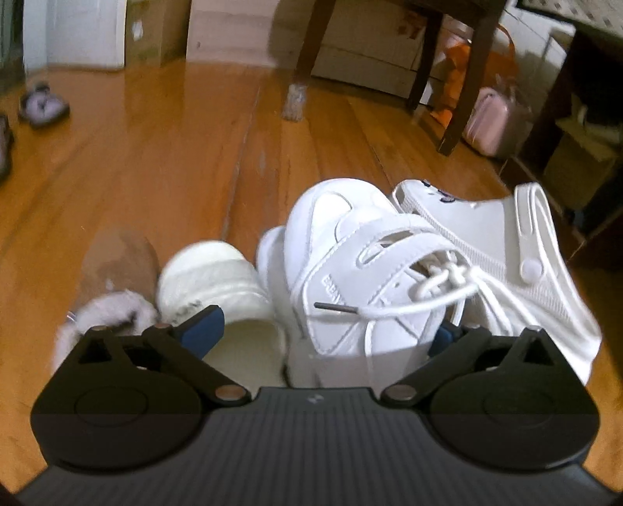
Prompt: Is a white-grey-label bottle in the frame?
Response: no

Prompt: Where in the image can you see the cream slide? Answer "not visible" if you can't see it.
Response: <210, 280>

